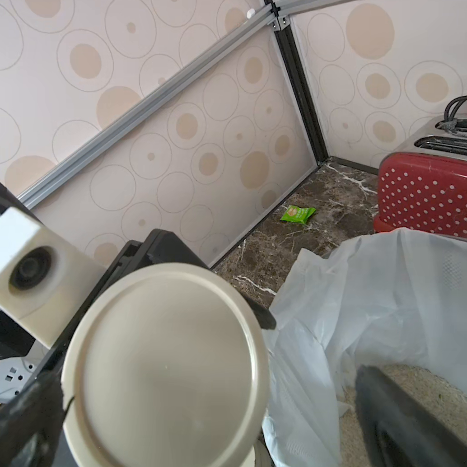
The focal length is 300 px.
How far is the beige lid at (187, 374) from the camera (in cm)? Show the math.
Actual span ≈ 8.1 cm
Edge pixels: (62, 373), (268, 375)
Apparent span = sqrt((268 - 62)^2 + (375 - 373)^2) = 206 px
Distance = focal length * actual span / apparent span = 300 * 8.1 / 206 = 11.8 cm
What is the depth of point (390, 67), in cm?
62.1
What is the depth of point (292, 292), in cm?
32.8
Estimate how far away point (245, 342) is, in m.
0.124
